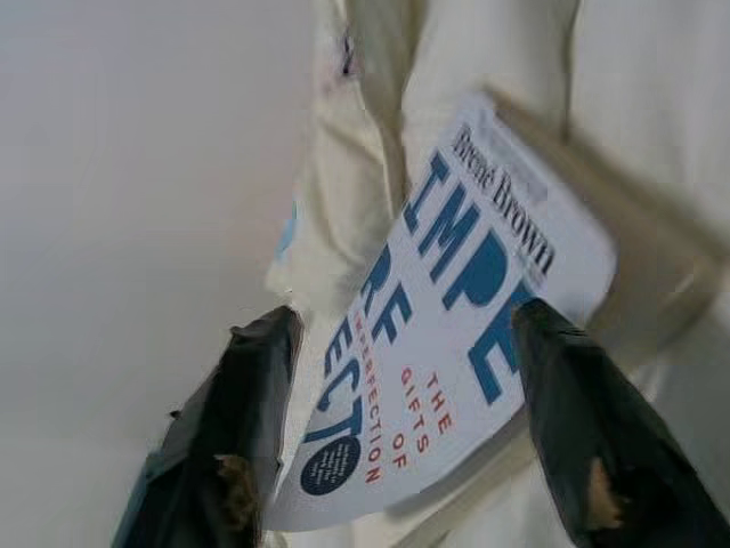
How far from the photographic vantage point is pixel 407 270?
22.9 cm

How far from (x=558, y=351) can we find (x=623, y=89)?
0.101 metres

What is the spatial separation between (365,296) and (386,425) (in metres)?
0.096

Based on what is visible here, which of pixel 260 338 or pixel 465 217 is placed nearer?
pixel 260 338

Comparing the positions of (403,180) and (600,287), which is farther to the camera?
(403,180)

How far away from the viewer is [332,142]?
294 mm

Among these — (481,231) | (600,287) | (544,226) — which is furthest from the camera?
(481,231)

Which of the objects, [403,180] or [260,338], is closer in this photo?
[260,338]

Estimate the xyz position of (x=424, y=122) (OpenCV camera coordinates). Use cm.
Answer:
(3.2, -8.1, 25.9)

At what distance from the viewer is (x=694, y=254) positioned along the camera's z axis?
0.104 m

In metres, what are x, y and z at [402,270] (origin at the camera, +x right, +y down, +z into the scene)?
(0.018, 0.001, 0.237)

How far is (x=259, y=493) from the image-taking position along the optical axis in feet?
0.239

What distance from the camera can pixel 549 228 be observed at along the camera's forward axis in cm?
13.5

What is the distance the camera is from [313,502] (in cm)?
19.2

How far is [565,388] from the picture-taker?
0.078 m

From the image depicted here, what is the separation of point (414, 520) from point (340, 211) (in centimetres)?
17.6

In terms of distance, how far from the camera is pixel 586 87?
15.9 centimetres

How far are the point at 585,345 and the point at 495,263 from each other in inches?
3.06

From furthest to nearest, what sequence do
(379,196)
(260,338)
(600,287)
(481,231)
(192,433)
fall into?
(379,196)
(481,231)
(600,287)
(260,338)
(192,433)

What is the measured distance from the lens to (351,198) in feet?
0.931

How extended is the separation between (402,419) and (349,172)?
16.0cm

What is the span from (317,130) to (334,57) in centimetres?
4.7

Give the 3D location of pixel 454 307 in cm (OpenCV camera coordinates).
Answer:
(3.3, 1.5, 17.6)
